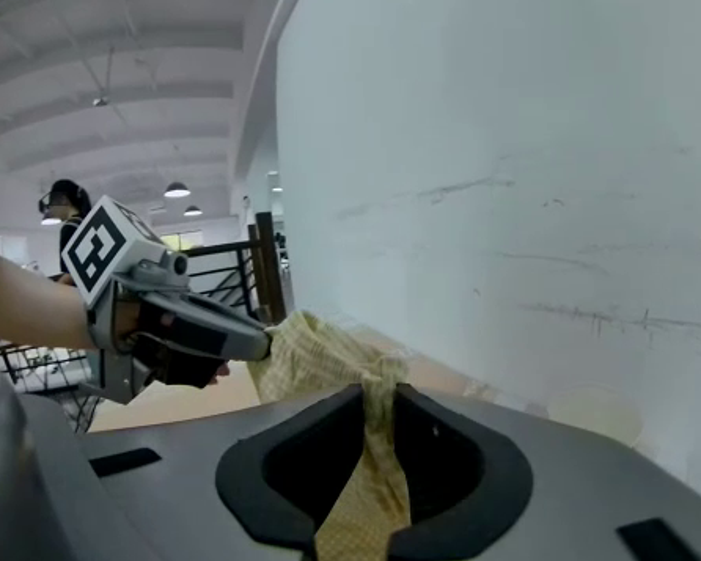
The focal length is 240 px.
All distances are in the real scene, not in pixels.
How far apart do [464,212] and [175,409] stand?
0.54 meters

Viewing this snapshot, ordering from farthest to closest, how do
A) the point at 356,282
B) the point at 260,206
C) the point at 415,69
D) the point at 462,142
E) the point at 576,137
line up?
the point at 260,206
the point at 356,282
the point at 415,69
the point at 462,142
the point at 576,137

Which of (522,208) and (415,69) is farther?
(415,69)

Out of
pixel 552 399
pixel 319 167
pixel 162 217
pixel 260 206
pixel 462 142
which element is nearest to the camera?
pixel 552 399

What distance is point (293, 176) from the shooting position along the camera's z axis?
0.95 meters

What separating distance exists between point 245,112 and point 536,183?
239.2 centimetres

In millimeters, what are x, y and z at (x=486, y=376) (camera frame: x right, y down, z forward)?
(194, 142, 300)

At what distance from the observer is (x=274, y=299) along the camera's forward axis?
235.8 cm

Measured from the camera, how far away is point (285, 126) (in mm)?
971

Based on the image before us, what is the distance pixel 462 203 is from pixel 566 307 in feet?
0.60

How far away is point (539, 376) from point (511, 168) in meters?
0.25

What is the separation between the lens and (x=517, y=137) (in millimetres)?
204

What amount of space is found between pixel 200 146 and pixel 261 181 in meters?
1.94

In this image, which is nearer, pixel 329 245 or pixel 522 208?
pixel 522 208

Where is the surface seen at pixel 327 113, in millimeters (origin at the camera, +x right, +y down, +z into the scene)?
(-74, -473, 592)

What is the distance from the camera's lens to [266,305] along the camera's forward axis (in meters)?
2.42

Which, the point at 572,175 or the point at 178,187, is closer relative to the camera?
the point at 572,175

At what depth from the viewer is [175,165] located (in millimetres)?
4580

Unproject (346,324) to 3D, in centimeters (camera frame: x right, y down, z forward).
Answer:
(-1.1, 11.5, 61.8)

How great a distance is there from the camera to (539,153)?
0.616ft

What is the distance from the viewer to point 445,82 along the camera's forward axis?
10.36 inches

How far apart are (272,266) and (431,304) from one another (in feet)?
6.96

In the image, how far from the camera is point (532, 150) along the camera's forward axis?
0.19m
